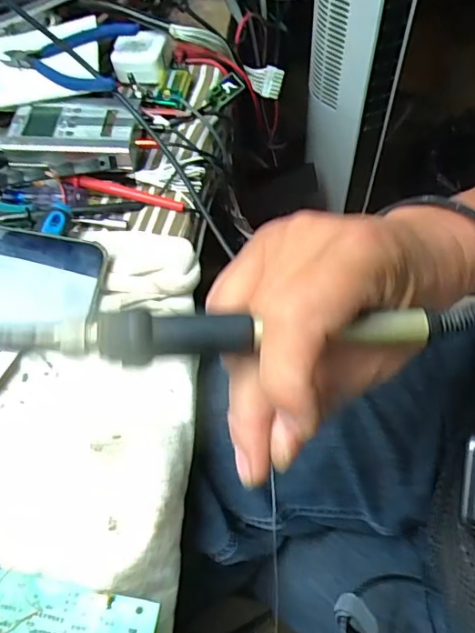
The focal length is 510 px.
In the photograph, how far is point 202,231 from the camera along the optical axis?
0.431 m

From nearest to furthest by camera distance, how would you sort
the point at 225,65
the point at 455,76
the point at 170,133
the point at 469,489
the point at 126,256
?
the point at 469,489 → the point at 126,256 → the point at 170,133 → the point at 225,65 → the point at 455,76

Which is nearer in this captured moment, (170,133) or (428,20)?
(170,133)

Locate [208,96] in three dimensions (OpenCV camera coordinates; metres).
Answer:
(-0.025, -0.195, 0.452)

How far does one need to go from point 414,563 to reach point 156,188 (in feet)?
1.158

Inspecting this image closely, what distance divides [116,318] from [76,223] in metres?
0.259

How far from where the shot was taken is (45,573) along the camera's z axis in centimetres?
28.7

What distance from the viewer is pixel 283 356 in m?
0.165

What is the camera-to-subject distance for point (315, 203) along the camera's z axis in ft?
2.608

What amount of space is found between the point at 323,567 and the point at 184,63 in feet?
1.484

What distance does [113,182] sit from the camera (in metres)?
0.407

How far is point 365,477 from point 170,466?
0.498 ft

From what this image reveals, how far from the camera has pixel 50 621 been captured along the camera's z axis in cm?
26.9

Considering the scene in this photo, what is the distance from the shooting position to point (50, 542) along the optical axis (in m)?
0.298

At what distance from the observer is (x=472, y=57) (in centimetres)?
120.1

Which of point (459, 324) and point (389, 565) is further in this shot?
point (389, 565)

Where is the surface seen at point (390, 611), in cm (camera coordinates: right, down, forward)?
(10.9, 21.0, 36.2)

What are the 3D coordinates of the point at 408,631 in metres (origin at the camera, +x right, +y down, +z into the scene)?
(0.119, 0.219, 0.354)

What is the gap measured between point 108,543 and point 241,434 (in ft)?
0.518

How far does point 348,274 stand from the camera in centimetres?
17.1

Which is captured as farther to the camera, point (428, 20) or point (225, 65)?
point (428, 20)

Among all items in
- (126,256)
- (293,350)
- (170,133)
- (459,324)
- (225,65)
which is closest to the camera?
(293,350)

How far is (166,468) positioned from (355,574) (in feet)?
0.610
